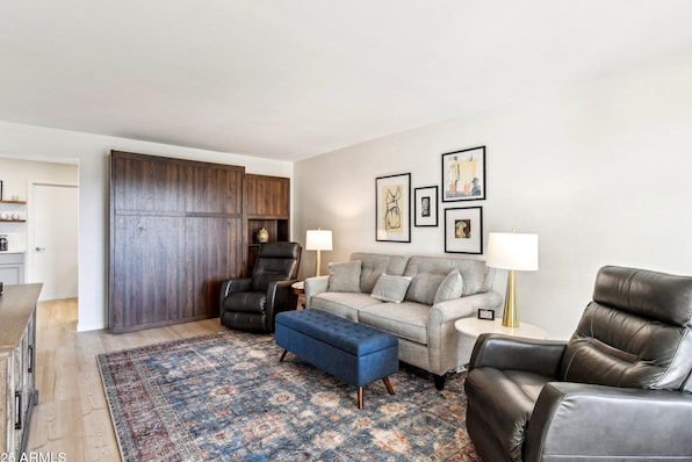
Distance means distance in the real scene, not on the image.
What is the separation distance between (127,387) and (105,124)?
2.84 metres

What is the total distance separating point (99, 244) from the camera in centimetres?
446

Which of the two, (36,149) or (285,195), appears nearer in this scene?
(36,149)

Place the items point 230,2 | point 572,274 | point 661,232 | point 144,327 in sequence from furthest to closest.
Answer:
point 144,327 > point 572,274 > point 661,232 > point 230,2

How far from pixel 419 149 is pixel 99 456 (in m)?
3.70

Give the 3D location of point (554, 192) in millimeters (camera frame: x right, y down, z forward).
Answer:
(1731, -323, 2907)

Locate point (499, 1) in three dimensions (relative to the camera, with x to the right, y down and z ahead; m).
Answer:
(0.79, -1.17, 1.80)

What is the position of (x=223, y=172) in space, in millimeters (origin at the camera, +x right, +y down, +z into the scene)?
(-1708, -820, 5011)

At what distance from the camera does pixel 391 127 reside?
406 cm

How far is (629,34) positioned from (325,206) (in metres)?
3.93

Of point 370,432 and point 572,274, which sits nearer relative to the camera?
point 370,432

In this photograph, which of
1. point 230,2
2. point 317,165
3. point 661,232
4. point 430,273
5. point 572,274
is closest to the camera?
point 230,2

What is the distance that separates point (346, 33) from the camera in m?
2.10

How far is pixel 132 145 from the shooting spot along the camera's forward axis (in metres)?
4.62

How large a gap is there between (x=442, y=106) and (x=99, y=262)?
174 inches

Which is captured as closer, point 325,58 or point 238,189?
point 325,58

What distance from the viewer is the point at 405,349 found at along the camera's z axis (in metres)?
2.91

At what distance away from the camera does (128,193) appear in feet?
14.1

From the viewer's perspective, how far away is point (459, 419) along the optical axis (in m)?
2.30

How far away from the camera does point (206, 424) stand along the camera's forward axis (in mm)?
2260

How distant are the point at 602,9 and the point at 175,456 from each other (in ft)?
10.8

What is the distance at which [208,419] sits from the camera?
7.59ft

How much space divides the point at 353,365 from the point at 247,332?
2183mm
